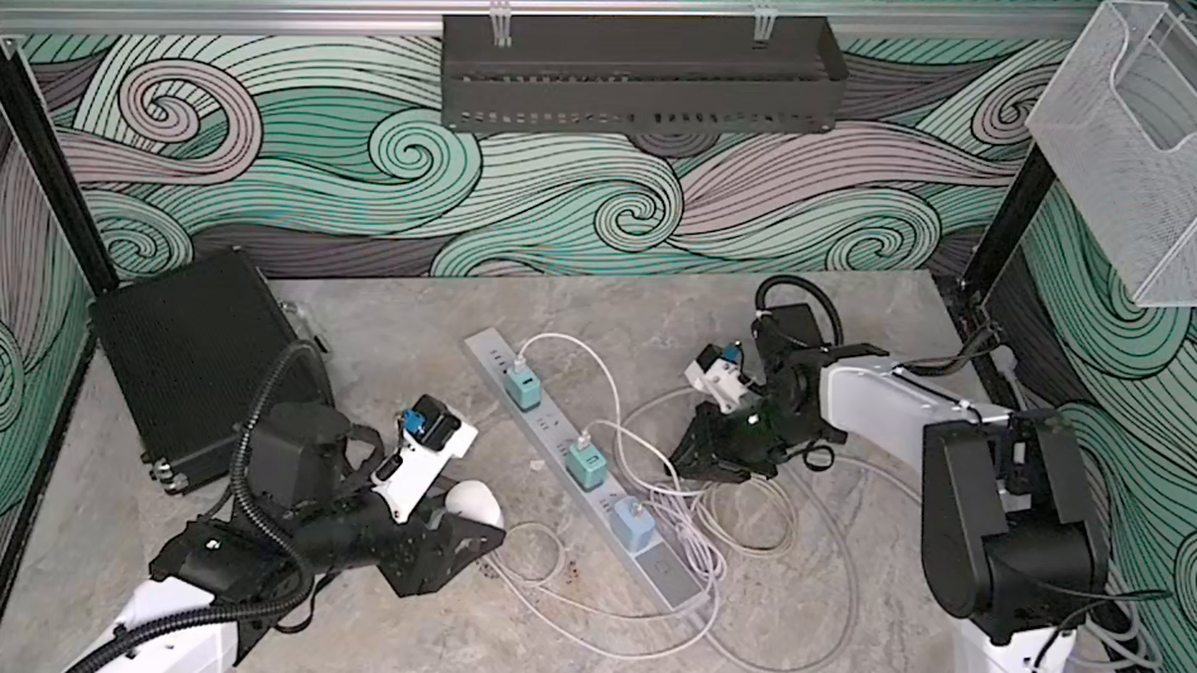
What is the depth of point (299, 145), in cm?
111.5
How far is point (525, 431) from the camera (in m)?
1.062
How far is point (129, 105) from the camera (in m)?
1.074
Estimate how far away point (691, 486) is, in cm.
99.7
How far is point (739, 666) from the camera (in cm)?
89.6
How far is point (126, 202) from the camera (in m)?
1.180
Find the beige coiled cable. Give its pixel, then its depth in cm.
(703, 667), 89.9 cm
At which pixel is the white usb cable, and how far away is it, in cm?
(715, 592), 91.9 cm
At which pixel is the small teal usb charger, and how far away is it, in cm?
(525, 392), 103.5 cm
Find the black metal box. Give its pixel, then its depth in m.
(187, 328), 1.108 m
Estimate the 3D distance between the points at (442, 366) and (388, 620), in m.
0.334
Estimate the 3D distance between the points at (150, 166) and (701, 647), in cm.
86.3
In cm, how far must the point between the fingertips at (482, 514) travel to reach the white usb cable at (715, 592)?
28.5
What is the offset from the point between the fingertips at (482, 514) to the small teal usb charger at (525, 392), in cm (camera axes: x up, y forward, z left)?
9.6, 24.9, -4.3
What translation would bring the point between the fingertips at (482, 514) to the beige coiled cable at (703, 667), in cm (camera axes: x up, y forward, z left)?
-16.9, 11.4, -21.4
